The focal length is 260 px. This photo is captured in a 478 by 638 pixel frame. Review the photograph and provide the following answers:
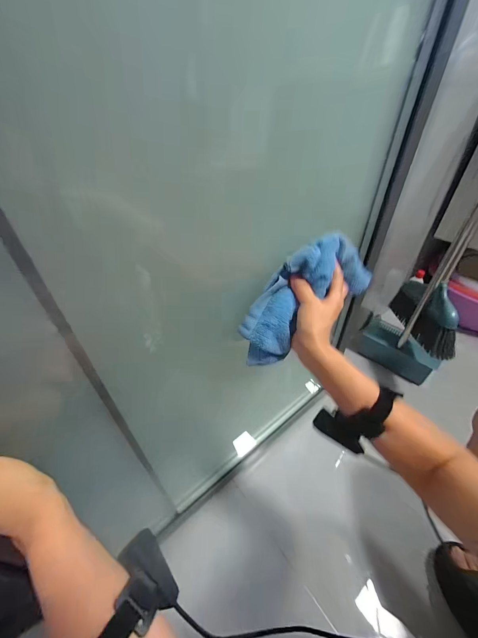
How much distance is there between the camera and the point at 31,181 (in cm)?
37.9

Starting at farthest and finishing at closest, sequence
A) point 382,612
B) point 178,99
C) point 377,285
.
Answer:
point 377,285 > point 178,99 > point 382,612

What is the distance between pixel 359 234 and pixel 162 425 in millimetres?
572

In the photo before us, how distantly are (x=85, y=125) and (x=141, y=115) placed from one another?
10.7cm

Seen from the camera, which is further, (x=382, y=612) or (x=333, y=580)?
(x=333, y=580)

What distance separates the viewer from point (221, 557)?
0.56 meters

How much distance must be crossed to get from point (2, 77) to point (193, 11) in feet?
1.06

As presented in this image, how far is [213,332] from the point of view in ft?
2.10

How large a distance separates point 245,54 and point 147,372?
640mm

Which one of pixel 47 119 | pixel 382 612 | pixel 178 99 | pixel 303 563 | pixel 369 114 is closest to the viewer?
pixel 382 612

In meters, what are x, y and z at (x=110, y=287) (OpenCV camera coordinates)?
(-0.254, -0.062, 0.514)

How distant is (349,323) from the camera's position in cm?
105.0

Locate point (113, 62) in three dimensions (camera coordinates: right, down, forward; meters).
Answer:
(-0.205, -0.420, 0.426)

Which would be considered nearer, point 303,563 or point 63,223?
point 63,223

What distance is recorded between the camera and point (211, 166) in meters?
0.56

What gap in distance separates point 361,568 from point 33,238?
889 mm

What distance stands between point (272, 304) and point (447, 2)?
1.377ft

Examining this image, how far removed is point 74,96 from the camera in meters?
0.41

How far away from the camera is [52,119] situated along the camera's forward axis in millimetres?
390

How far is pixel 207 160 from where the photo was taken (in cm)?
55.5

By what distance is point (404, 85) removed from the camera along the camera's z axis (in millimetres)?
378

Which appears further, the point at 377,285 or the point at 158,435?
the point at 377,285

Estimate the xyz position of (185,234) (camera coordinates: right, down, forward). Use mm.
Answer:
(-123, -193, 593)
